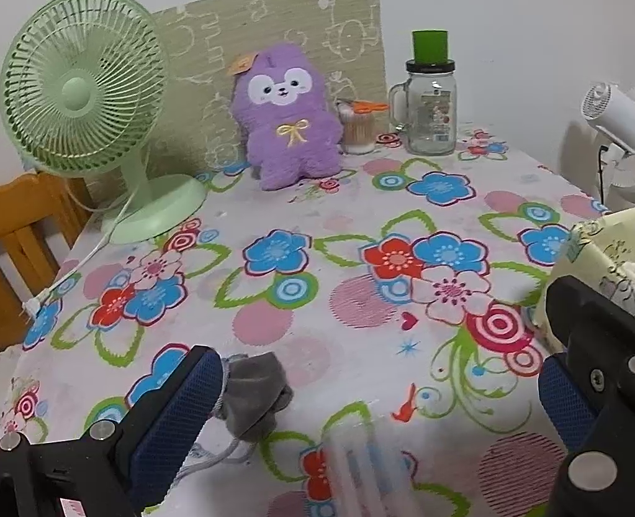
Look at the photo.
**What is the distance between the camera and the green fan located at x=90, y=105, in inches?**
13.0 inches.

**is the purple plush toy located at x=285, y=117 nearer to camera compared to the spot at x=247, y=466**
No.

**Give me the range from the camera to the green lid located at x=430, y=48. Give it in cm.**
45.5 centimetres.

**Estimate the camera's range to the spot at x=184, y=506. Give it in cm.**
19.6 centimetres.

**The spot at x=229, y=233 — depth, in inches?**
17.6 inches.

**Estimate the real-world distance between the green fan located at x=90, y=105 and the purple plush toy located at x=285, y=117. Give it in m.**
0.258 metres.

